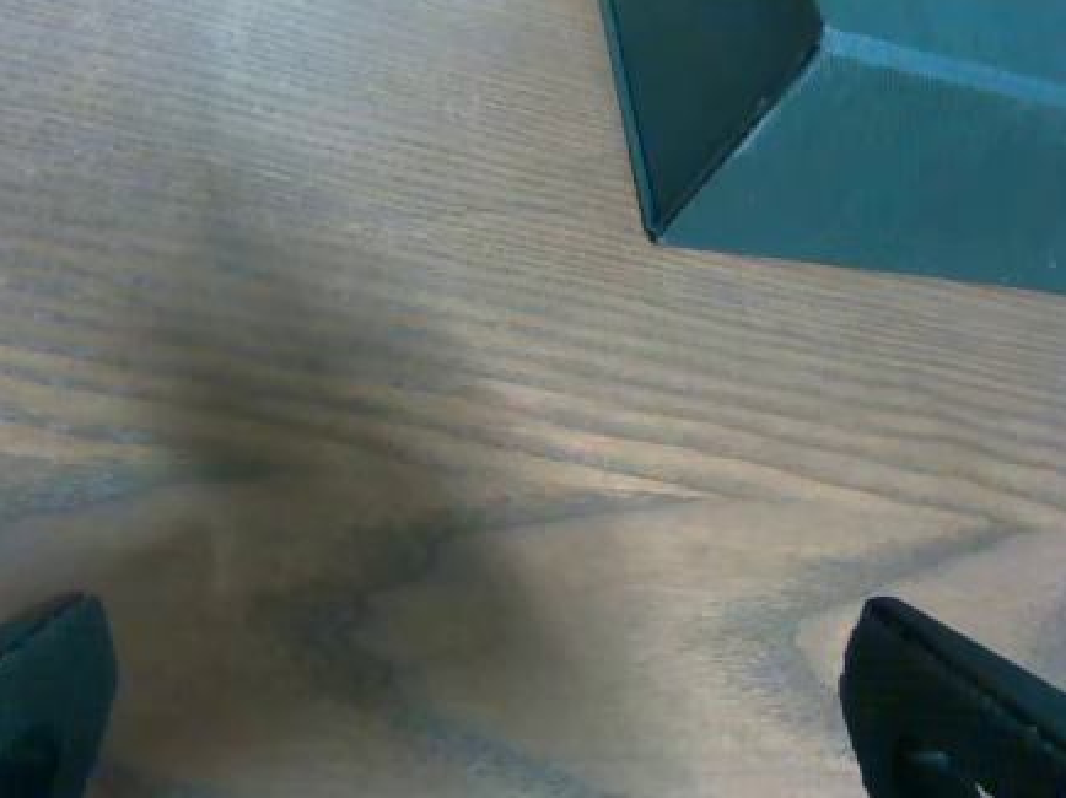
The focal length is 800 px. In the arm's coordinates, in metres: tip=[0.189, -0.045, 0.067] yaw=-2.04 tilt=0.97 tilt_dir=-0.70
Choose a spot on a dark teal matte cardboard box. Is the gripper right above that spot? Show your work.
Dark teal matte cardboard box: at (939, 89)
Where the gripper would land: (342, 693)
Offset right in the picture ~ 0.120 m
Offset up in the picture ~ 0.132 m
Picture right, in the arm's axes = (cos(yaw), sin(yaw)) = (cos(-2.04), sin(-2.04)) = (-0.452, -0.892)
Picture up, in the arm's axes = (-sin(yaw), cos(yaw)) = (0.892, -0.452)
Move = offset right * picture right + offset up * picture up = 0.120 * (-0.452, -0.892) + 0.132 * (0.892, -0.452) = (0.064, -0.167) m
Target = tip + move = (0.189, -0.045) + (0.064, -0.167) = (0.253, -0.212) m
Distance to move = sqrt(0.064**2 + (-0.167)**2) = 0.179 m
Lined up (within 0.02 m)? 0.179 >= 0.02, so no
